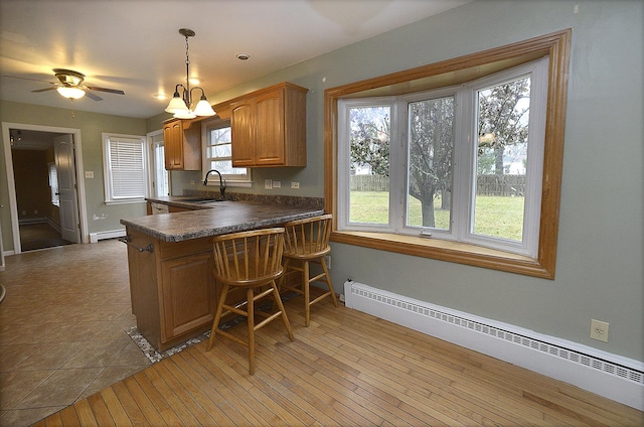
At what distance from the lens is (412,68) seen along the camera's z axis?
2303 mm

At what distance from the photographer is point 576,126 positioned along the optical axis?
167cm

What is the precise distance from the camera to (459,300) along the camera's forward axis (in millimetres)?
2184

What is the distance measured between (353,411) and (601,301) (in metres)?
1.57

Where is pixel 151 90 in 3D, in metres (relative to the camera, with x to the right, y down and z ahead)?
(-2.46, -1.78, 4.08)

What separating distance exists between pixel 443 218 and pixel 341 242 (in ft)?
3.23

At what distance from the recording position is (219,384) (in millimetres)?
1745

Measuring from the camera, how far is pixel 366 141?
9.45 ft

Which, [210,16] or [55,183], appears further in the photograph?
[55,183]

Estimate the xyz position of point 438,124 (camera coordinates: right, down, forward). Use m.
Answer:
(1.03, -0.79, 2.51)

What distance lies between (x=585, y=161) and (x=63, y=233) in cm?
811

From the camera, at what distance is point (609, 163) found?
159cm

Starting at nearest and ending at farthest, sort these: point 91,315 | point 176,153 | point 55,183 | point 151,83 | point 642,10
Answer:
point 642,10 < point 91,315 < point 151,83 < point 176,153 < point 55,183

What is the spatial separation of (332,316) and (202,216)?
1.47 metres

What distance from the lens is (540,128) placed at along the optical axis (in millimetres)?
1914

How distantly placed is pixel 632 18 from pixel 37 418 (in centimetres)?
379

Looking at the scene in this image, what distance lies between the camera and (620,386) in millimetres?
1579

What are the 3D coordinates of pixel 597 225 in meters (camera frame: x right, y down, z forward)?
(1.59, 0.07, 1.64)

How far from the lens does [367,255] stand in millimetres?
2699

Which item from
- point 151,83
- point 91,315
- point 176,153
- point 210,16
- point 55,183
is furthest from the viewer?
point 55,183

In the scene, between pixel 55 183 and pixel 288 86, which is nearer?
pixel 288 86

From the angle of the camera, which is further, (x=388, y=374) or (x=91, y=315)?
(x=91, y=315)

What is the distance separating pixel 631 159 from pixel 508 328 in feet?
3.98
